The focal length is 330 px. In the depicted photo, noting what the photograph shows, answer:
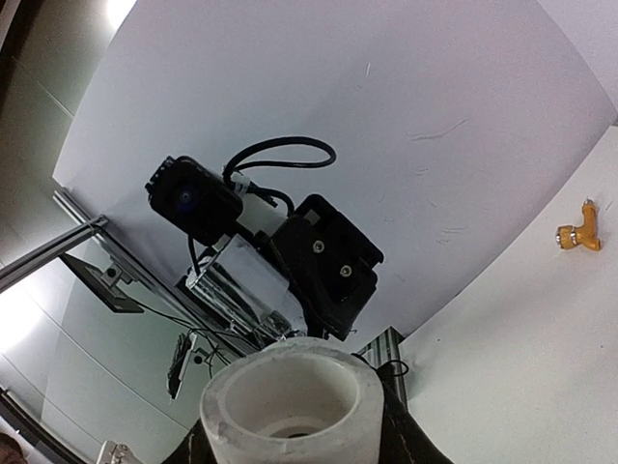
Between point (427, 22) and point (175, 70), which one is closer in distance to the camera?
point (427, 22)

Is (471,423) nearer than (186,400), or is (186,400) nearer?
(471,423)

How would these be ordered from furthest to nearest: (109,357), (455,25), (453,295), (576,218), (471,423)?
1. (109,357)
2. (453,295)
3. (455,25)
4. (576,218)
5. (471,423)

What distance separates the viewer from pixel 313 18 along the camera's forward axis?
1.760ft

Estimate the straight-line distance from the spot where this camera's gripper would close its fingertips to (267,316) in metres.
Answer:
0.036

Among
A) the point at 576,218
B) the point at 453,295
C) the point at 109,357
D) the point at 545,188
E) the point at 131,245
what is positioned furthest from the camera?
the point at 109,357

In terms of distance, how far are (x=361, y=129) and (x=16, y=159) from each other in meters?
1.522

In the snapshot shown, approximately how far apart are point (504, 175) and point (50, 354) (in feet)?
7.896

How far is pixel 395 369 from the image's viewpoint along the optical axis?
2.094ft

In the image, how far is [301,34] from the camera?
0.551m

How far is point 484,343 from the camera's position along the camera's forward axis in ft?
1.624

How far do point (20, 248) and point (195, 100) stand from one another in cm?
145.7

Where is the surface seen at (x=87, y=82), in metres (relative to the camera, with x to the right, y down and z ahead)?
(-0.788, -0.549, 0.962)

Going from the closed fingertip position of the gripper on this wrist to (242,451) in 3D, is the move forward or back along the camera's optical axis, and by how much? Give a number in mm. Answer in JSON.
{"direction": "back", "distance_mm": 34}

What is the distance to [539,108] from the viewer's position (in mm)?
522

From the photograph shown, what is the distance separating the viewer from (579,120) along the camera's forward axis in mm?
507

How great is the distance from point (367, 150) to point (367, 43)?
207 mm

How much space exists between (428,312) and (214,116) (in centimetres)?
63.1

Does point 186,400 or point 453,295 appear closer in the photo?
point 453,295

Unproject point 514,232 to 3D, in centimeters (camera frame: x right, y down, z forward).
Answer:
(45.5, 0.0, 61.6)

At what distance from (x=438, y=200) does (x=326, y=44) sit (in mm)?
371

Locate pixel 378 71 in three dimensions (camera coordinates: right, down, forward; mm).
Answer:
(141, -299, 558)

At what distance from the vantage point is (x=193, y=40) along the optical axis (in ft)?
1.884

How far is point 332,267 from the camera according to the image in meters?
0.183

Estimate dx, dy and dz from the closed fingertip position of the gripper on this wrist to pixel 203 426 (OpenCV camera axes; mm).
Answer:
(-26, -4, -25)

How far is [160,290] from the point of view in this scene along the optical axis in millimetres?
765

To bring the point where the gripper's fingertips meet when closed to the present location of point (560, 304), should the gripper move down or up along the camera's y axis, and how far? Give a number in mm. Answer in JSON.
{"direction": "down", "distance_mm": 60}
